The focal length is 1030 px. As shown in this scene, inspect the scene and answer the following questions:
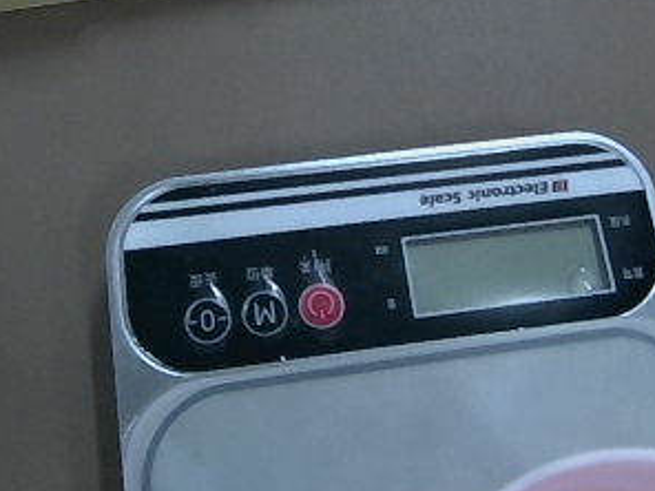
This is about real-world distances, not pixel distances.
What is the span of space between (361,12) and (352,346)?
10.5 cm

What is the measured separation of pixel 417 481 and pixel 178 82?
5.18 inches

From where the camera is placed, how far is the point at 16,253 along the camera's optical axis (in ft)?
0.931

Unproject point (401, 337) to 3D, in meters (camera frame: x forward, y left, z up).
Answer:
(0.266, -0.019, -0.023)

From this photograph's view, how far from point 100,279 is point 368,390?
3.29 inches

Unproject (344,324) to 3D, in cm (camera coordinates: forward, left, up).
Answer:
(26.6, -0.4, -2.0)

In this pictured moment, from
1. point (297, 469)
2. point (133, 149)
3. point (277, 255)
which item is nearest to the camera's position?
point (297, 469)

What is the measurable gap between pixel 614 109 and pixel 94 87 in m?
0.154

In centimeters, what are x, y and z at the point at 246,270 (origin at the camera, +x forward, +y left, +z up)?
(26.7, 2.1, -0.6)

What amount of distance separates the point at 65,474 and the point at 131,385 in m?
0.034

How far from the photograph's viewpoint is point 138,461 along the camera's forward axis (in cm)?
24.1

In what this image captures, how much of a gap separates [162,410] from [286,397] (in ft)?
0.095

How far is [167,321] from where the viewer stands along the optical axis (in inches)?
10.33

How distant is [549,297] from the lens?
27.2 centimetres

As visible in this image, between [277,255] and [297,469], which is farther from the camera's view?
[277,255]

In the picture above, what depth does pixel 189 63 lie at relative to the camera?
300mm

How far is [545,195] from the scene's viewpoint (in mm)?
277

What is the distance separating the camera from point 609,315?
272 mm

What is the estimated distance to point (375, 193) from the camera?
0.898 ft

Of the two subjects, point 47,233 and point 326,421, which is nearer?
point 326,421

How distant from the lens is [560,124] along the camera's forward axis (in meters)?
0.304

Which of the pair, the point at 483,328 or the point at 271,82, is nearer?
the point at 483,328

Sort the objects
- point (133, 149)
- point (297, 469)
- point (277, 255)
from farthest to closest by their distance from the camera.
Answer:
point (133, 149)
point (277, 255)
point (297, 469)
